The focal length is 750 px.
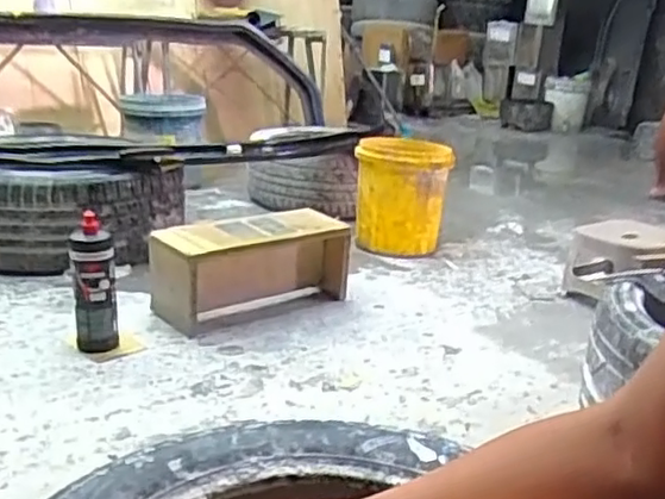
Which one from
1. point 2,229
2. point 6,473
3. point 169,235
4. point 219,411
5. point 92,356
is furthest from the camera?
point 2,229

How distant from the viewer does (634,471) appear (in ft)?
1.163

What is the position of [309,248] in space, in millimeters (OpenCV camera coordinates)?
(-51, -2, 1751)

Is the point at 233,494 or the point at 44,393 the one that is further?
the point at 44,393

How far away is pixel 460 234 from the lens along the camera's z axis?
8.446 feet

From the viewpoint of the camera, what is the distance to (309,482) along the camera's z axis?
31.33 inches

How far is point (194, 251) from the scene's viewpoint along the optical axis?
5.283ft

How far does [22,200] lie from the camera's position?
184.5cm

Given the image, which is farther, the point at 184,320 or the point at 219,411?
the point at 184,320

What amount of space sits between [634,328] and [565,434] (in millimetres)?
825

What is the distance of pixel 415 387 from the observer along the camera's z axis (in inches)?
56.90

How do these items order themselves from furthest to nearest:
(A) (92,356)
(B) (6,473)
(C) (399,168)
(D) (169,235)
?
(C) (399,168) → (D) (169,235) → (A) (92,356) → (B) (6,473)

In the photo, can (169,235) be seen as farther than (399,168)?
No

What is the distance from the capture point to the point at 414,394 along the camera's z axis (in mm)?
1415

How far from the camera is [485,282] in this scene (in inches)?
81.21

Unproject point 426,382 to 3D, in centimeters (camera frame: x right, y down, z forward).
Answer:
(18.6, 26.4, 146.8)

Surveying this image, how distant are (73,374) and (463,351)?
79.4cm

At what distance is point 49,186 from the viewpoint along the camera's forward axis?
1.858 m

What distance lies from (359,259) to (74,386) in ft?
3.172

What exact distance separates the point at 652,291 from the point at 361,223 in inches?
40.23

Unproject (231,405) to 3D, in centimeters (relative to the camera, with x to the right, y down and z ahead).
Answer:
(-18.1, 28.0, 134.5)

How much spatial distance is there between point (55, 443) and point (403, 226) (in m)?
1.274

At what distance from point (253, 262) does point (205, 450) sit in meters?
0.914
